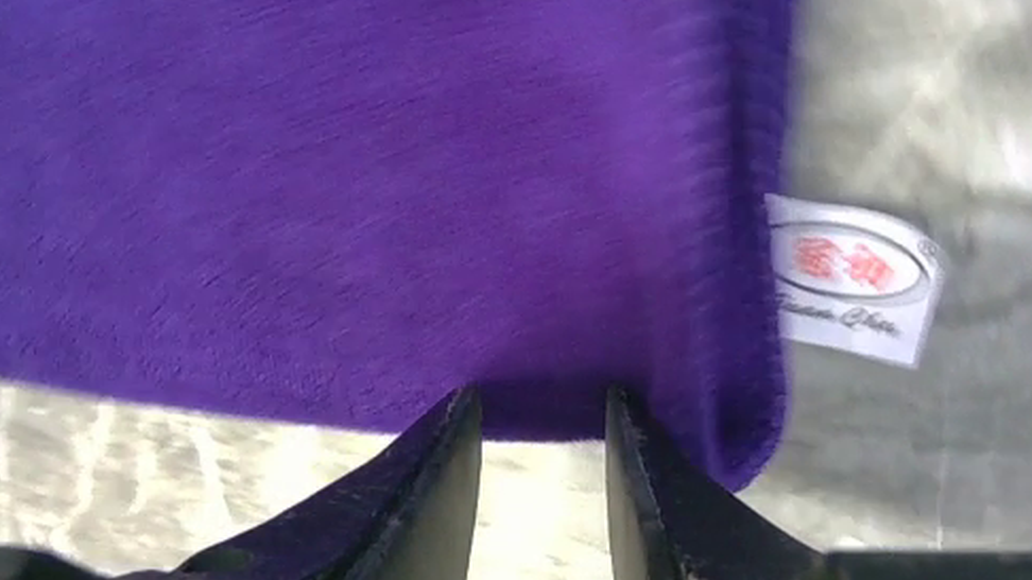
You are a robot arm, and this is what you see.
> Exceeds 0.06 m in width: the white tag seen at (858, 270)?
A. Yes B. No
B. No
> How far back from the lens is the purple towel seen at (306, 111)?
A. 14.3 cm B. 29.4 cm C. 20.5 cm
A. 14.3 cm
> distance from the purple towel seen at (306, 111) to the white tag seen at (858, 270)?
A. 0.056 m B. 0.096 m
B. 0.096 m
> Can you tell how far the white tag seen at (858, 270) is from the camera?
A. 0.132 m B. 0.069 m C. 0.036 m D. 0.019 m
A. 0.132 m
